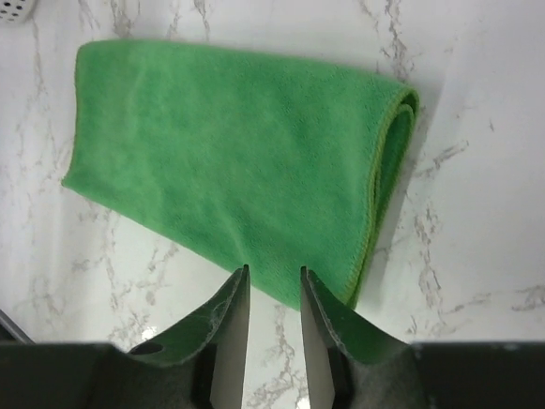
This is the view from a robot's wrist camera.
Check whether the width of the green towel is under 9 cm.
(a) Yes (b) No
(b) No
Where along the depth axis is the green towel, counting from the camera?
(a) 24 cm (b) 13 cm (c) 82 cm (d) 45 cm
(a) 24 cm
